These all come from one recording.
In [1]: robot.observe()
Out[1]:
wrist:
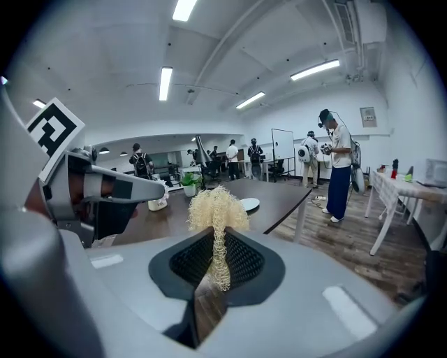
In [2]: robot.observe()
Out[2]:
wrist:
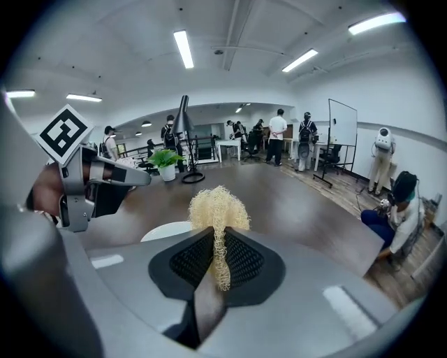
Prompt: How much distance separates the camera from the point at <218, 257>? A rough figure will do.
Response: Approximately 10cm

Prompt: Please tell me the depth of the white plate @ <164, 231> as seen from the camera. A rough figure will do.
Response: Approximately 23cm

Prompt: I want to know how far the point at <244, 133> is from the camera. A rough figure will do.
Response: Approximately 408cm

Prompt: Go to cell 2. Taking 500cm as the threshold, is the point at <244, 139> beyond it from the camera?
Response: No

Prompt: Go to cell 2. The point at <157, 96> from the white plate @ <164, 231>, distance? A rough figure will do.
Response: Approximately 449cm

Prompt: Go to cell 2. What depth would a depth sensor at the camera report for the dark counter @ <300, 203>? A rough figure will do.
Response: Approximately 30cm

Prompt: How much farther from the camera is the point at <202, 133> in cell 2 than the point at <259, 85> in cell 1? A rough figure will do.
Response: 181cm

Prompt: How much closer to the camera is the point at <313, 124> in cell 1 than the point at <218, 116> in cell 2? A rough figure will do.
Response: 176cm

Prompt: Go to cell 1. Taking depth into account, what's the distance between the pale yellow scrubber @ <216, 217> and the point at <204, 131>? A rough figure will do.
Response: Approximately 460cm

